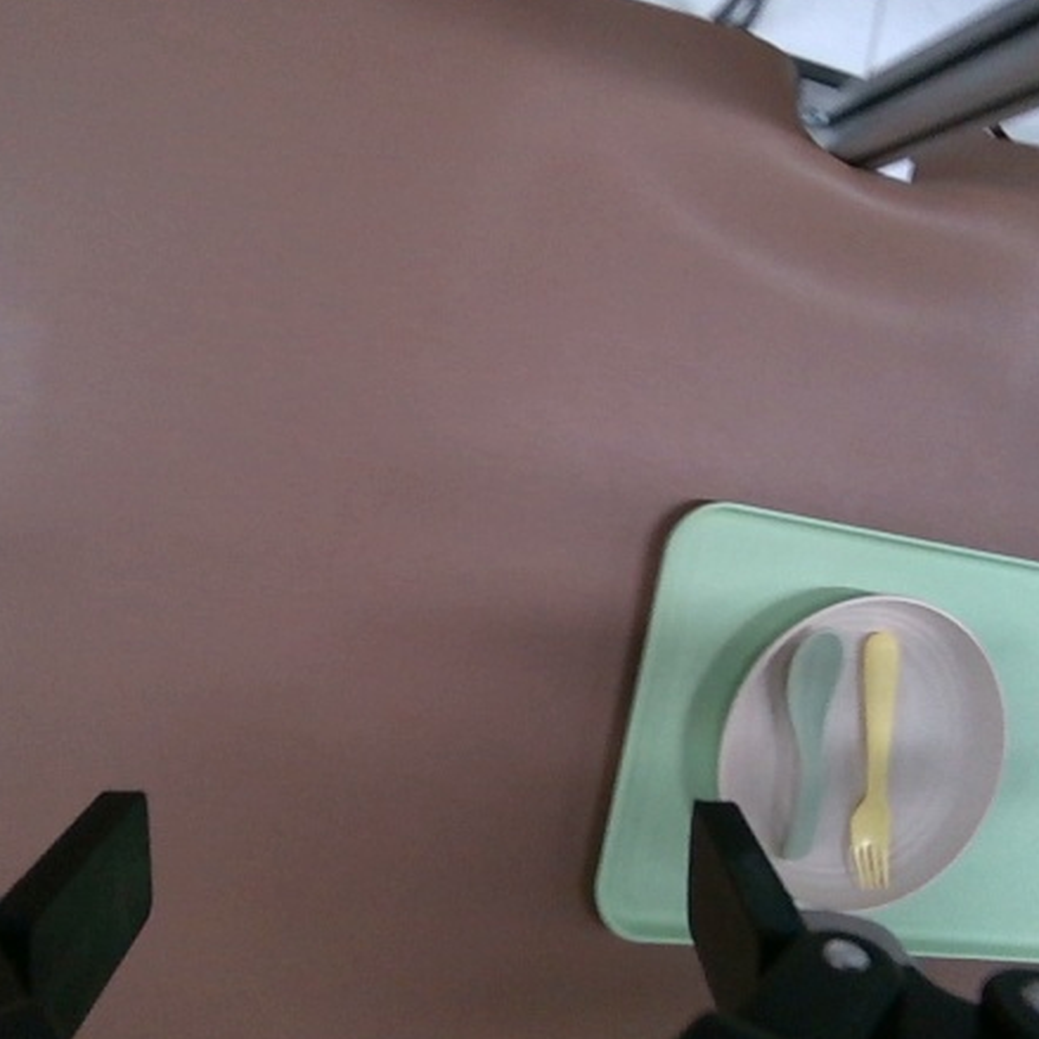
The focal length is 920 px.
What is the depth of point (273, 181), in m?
0.463
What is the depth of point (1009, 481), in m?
0.581
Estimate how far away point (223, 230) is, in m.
0.460
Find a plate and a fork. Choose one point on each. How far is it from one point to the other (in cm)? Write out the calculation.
Plate: at (952, 725), depth ≈ 56.8 cm
Fork: at (883, 654), depth ≈ 54.7 cm
Gap across the image ≈ 7.1 cm
Depth gap = 56.8 - 54.7 = 2.1 cm
Distance = √(gap across the image² + depth gap²) = √(7.1² + 2.1²) = 7.4 cm
